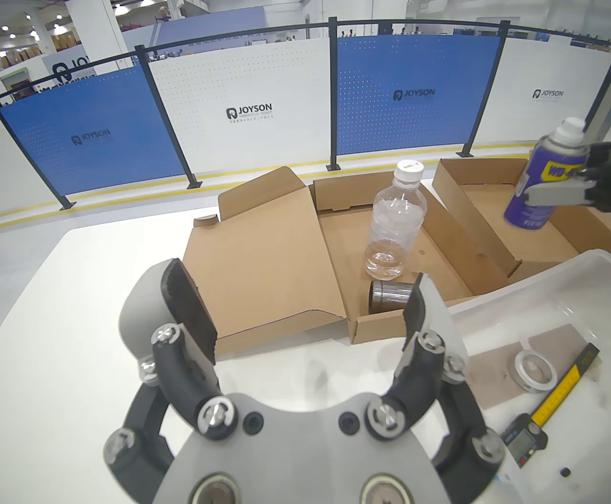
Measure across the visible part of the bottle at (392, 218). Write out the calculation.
Actual span ≈ 6.1 cm
Edges: (372, 213), (420, 226)
Span in the image = √((420 - 372)² + (226 - 213)²) = 50 px
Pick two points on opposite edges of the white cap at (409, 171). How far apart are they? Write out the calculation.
Actual span ≈ 3.0 cm
Edges: (395, 168), (422, 174)
Span in the image = √((422 - 395)² + (174 - 168)²) = 28 px
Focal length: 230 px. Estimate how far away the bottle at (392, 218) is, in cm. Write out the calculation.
Distance = focal length × actual span / span in the image = 230 × 6.1 / 50 = 28.1 cm
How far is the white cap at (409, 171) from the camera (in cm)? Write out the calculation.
Distance = focal length × actual span / span in the image = 230 × 3.0 / 28 = 24.6 cm
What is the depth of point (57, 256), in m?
0.488
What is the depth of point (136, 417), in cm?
6.9
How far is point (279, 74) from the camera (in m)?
1.765
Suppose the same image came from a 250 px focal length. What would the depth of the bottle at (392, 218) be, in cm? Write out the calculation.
Distance = focal length × actual span / span in the image = 250 × 6.1 / 50 = 30.5 cm
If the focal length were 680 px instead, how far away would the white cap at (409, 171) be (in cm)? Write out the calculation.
Distance = focal length × actual span / span in the image = 680 × 3.0 / 28 = 72.9 cm
